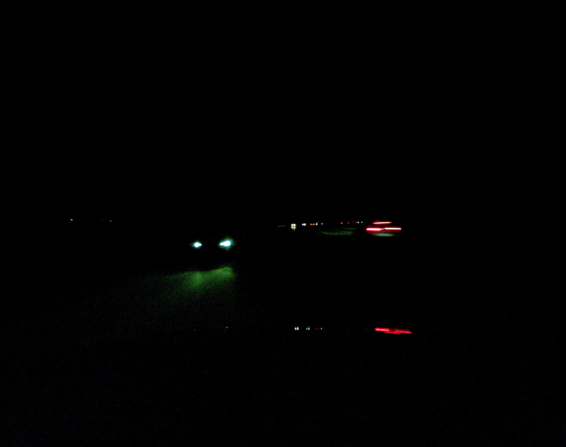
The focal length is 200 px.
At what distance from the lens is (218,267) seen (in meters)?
7.87

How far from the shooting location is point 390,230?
39.0 feet

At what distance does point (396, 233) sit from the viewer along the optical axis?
11.9 m

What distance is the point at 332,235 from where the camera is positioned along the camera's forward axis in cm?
2049

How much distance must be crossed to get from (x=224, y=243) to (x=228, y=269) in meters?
2.11

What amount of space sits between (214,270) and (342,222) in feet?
95.4

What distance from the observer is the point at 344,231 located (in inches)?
1006

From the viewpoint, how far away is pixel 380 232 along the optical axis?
1236cm

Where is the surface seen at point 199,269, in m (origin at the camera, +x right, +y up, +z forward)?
(-3.24, -1.69, 7.64)

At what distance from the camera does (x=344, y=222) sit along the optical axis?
33454mm

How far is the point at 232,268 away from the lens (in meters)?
7.58

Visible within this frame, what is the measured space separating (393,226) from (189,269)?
1129 cm

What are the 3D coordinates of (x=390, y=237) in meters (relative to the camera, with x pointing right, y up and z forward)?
(6.36, -0.68, 11.85)

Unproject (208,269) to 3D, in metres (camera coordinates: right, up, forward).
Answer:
(-2.92, -1.68, 7.70)

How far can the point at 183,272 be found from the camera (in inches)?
284
